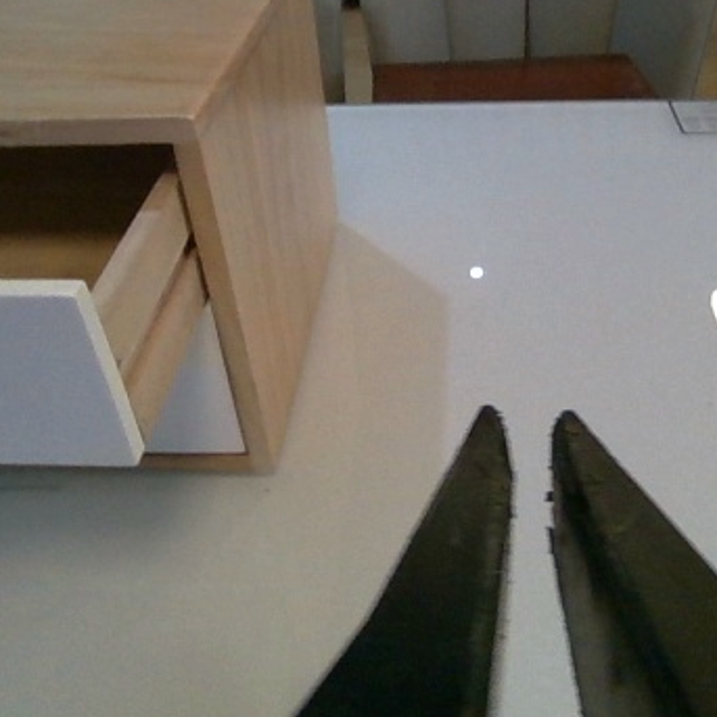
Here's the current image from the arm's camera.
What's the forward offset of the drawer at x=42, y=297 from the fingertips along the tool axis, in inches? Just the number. 5.3
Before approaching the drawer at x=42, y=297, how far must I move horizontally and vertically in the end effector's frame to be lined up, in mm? 134 to the left and 70 down
